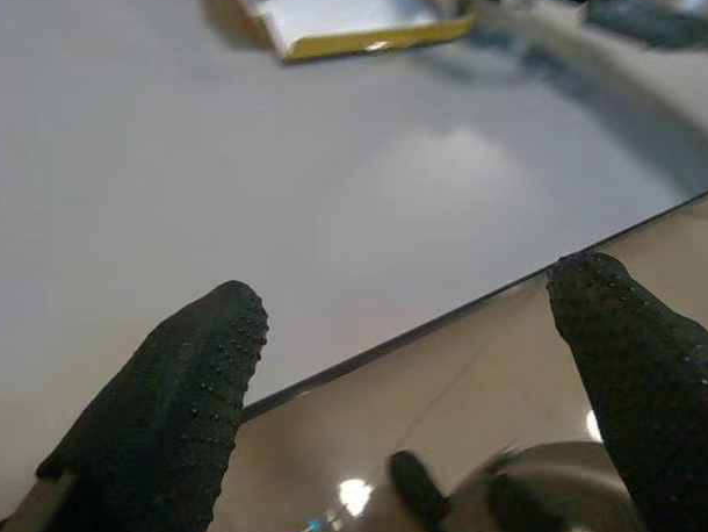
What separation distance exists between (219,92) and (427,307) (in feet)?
0.400

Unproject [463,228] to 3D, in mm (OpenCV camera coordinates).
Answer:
(43, -15, 186)

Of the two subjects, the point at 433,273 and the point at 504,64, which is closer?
the point at 433,273

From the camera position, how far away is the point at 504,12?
27.0 cm

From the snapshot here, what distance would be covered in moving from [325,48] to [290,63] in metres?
0.020

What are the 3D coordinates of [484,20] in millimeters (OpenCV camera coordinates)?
(75, -141, 266)

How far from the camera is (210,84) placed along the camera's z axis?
19.4 cm

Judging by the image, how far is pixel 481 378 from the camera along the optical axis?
91.7cm

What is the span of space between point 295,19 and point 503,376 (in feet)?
2.788

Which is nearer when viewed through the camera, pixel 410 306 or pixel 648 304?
pixel 648 304

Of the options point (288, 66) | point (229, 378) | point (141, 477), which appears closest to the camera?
point (141, 477)

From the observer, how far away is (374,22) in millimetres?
232

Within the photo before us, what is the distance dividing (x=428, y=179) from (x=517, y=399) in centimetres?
82.7

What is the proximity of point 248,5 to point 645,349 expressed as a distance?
218 millimetres

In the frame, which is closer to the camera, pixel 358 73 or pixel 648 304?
pixel 648 304

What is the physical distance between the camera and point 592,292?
0.088 metres

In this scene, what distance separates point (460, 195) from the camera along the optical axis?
0.196 m

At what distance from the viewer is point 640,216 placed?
213 mm

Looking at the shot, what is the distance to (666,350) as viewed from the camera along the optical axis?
7.0 centimetres

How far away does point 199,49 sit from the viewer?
0.203 m

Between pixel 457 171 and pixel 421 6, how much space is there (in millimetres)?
108

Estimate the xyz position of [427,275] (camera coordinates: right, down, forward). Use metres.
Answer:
(0.026, 0.003, 0.169)

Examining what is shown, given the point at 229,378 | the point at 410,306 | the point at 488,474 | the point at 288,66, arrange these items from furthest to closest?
the point at 488,474 > the point at 288,66 > the point at 410,306 > the point at 229,378
